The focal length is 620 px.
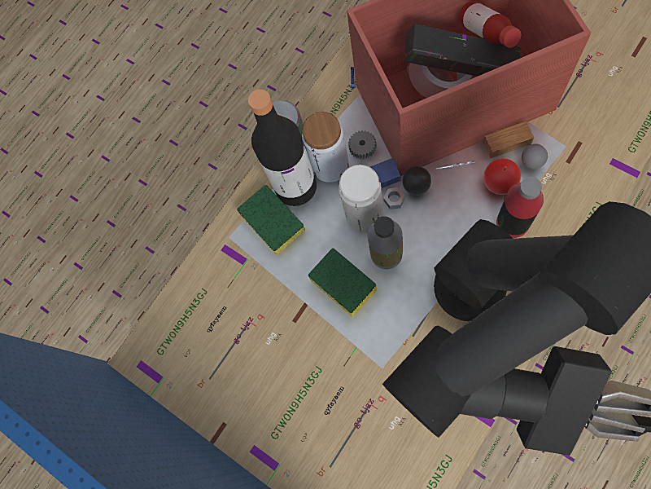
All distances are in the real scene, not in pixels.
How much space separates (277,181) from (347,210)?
123 mm

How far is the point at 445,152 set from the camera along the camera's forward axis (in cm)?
108.1

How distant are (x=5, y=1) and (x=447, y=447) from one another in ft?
7.647

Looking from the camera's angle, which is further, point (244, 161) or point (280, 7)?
point (280, 7)

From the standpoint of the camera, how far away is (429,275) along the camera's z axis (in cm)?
103.8

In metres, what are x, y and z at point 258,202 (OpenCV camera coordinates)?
(-0.118, -0.074, 1.087)

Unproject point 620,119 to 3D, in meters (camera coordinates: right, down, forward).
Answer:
(0.516, -0.218, 1.082)

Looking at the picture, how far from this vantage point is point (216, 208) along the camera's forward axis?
1986mm

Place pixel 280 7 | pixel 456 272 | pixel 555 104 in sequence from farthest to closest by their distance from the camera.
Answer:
pixel 280 7, pixel 555 104, pixel 456 272

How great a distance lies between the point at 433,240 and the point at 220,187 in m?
1.099

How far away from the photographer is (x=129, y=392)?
95.9 cm

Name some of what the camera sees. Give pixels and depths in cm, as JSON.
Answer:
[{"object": "box", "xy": [456, 51], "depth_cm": 97.8}, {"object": "sponge", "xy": [271, 219], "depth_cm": 107.4}, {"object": "nut", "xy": [394, 192], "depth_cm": 108.0}, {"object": "bottle", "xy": [385, 243], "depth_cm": 94.0}]

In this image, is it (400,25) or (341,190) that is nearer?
(341,190)

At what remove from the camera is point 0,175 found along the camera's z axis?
211.9 cm

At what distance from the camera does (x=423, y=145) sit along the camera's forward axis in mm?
1018

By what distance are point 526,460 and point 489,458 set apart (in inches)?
3.84

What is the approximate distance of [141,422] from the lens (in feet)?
2.725

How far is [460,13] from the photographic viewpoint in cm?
104.1
